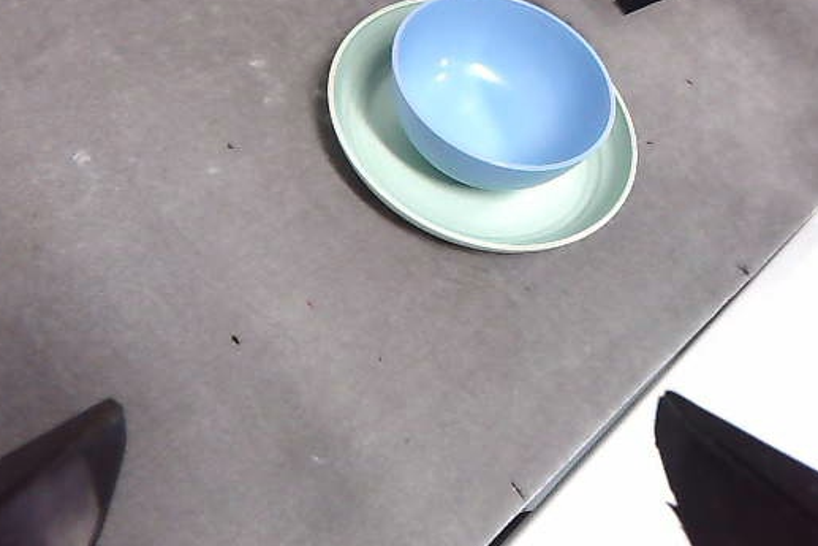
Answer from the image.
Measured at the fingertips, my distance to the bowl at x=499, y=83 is 38.4 cm.
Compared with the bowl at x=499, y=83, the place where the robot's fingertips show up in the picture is lower.
